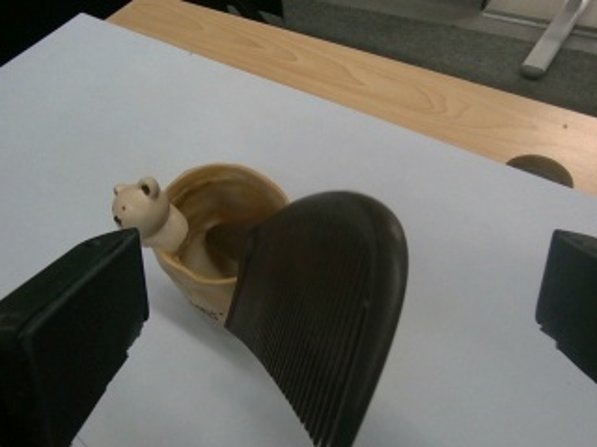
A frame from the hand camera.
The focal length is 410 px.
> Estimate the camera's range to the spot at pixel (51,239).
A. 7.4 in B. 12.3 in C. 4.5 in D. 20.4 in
B.
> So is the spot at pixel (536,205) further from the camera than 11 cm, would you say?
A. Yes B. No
A.
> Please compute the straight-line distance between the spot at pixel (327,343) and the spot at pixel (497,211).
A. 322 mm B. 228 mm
B.
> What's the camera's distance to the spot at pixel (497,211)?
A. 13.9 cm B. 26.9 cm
B.
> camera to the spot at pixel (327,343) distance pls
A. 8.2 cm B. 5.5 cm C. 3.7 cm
A.
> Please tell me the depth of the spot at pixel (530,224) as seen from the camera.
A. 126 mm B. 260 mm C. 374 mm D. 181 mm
B.
